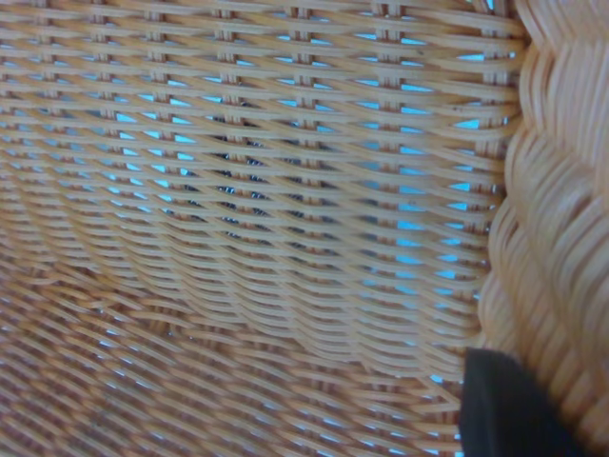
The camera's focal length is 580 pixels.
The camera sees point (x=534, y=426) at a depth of 87 millimetres.
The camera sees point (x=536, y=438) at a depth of 83 millimetres.
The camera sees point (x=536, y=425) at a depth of 88 millimetres.
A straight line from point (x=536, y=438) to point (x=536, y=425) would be 5 millimetres long.
